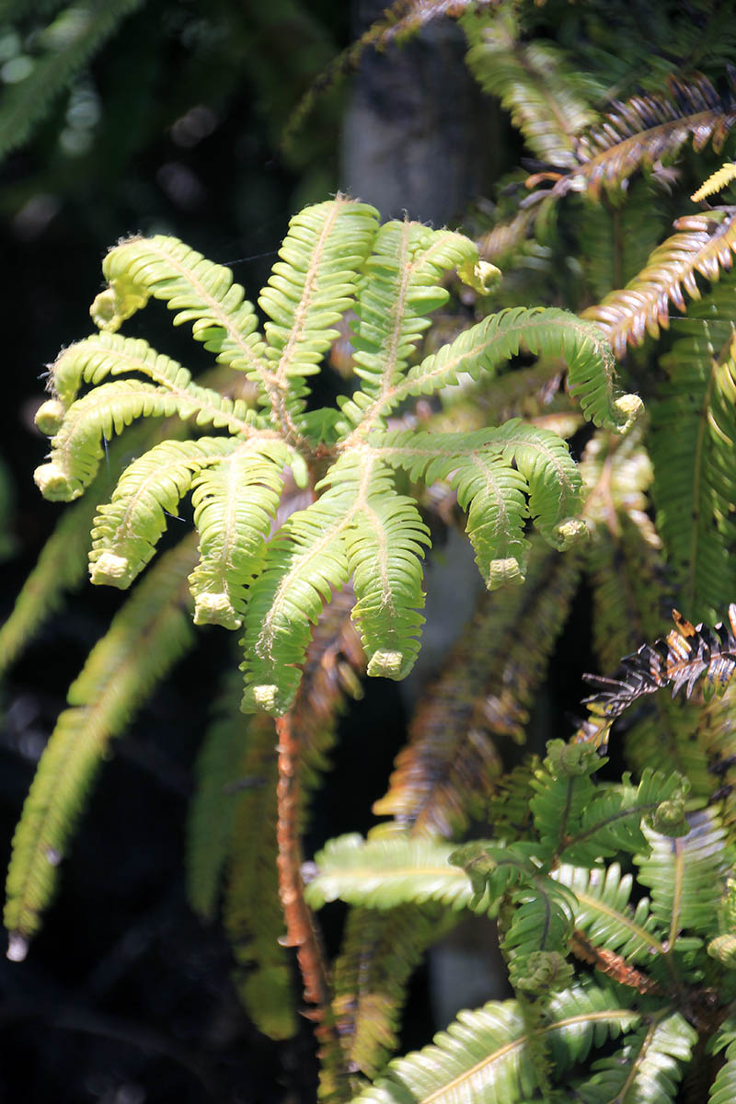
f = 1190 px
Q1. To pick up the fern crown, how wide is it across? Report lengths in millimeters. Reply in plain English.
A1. I'd estimate 238 mm.

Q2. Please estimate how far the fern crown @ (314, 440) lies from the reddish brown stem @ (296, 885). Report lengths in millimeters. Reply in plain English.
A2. Best guess: 208 mm.

